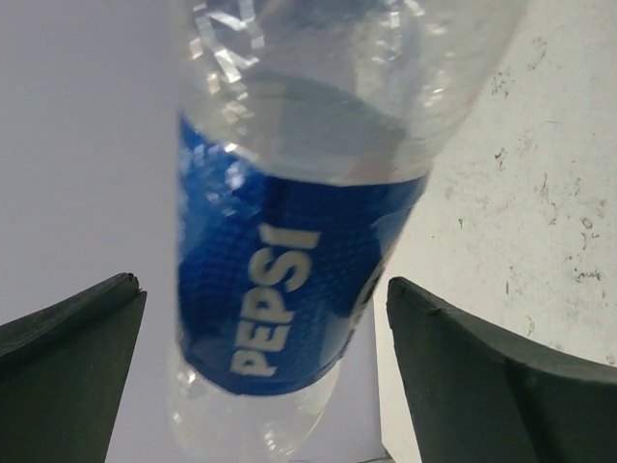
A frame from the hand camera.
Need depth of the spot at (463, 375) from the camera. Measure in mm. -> Roughly 90 mm from the viewpoint.
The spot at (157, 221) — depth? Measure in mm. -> About 668 mm from the camera.
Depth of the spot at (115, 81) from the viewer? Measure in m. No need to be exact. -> About 0.63 m from the camera.
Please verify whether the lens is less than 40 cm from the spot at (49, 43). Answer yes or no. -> no
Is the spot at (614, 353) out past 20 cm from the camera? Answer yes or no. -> yes
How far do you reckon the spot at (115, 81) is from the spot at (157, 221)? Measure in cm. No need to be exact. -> Around 23 cm, point to point.
